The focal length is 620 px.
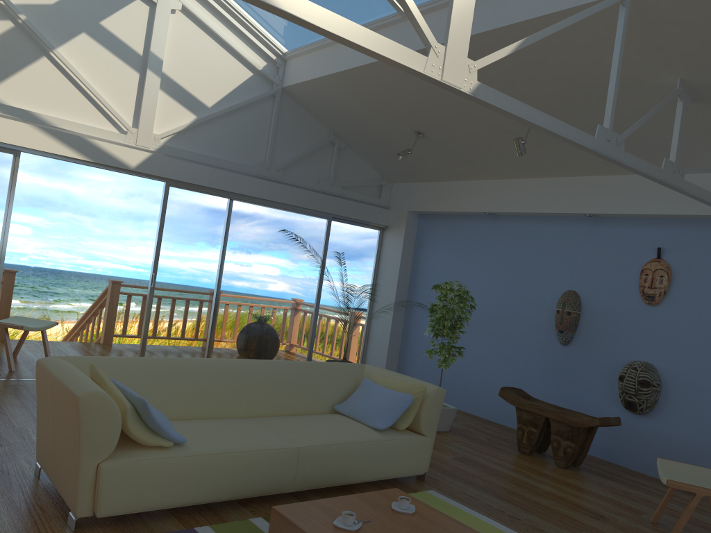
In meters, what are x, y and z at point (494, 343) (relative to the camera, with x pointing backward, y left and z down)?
(-6.60, -1.49, 0.82)

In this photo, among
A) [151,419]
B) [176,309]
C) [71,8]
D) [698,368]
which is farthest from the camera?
[176,309]

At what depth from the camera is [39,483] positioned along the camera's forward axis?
10.7 ft

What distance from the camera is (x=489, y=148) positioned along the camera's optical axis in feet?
19.9

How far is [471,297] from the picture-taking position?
5.77 m

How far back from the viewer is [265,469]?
3.31 m

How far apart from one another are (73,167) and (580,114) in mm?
9765

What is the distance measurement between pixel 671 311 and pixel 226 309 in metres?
4.28

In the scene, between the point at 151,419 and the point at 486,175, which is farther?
the point at 486,175

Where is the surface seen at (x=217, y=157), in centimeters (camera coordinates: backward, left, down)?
(-641, 144, -114)

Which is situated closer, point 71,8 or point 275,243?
point 71,8

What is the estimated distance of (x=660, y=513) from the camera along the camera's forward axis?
4009 millimetres

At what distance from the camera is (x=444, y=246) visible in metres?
7.34

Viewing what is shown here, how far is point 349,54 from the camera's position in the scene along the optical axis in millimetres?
5853

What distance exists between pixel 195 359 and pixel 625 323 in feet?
12.5

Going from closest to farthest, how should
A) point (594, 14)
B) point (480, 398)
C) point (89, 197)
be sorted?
point (594, 14) < point (480, 398) < point (89, 197)

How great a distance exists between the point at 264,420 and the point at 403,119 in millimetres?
3589

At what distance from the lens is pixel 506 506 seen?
395 centimetres

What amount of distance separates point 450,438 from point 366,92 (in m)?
3.40

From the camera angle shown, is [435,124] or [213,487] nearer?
[213,487]

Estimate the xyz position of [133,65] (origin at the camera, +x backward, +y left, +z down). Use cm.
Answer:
(-581, 209, -190)

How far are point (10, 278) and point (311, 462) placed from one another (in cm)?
520

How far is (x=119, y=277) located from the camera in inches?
477
